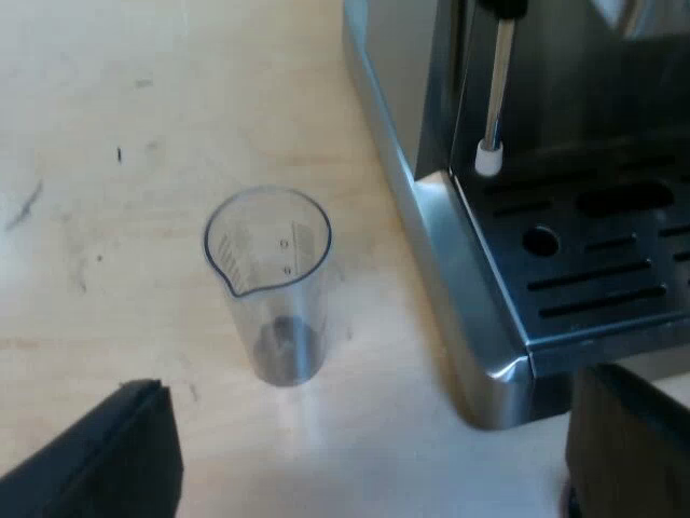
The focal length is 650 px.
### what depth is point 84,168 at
43.2 cm.

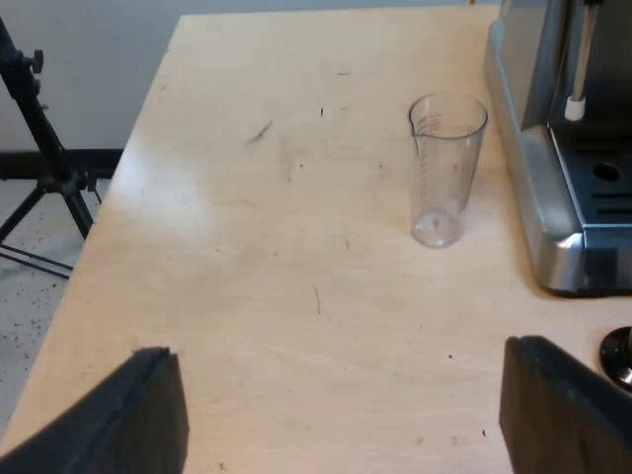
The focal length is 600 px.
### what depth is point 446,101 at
41.3 cm.

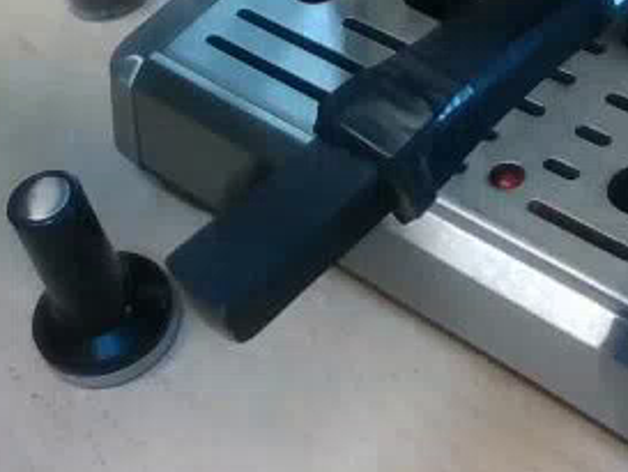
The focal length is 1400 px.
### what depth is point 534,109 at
44.2 cm.

